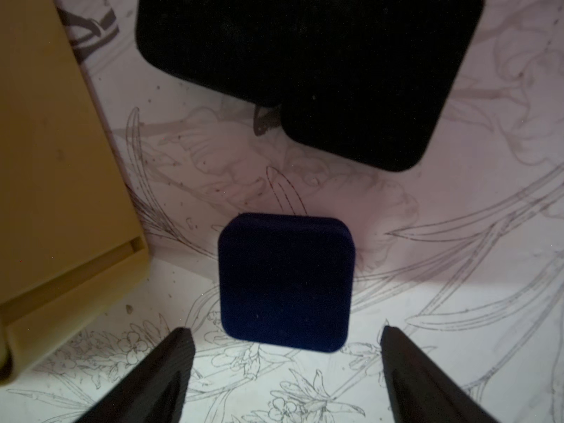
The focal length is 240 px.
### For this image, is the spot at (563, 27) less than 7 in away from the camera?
Yes

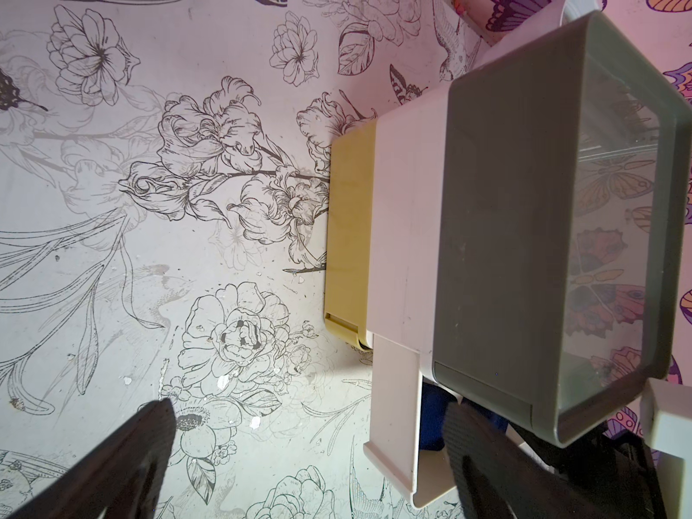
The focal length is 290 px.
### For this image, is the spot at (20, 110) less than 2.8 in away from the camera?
No

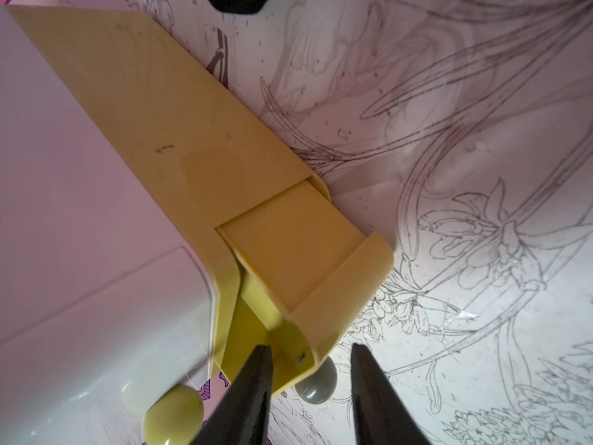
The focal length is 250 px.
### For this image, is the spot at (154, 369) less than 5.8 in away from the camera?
Yes

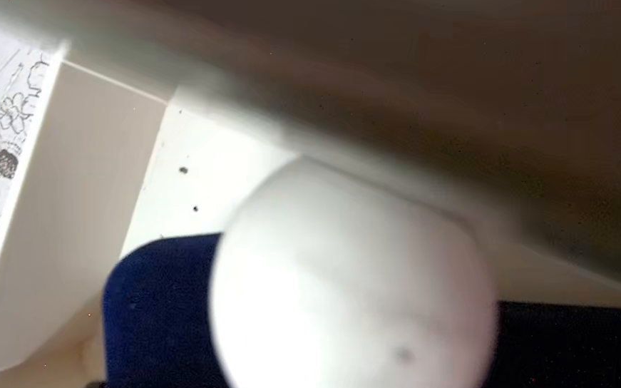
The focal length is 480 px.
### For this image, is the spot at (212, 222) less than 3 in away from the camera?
No

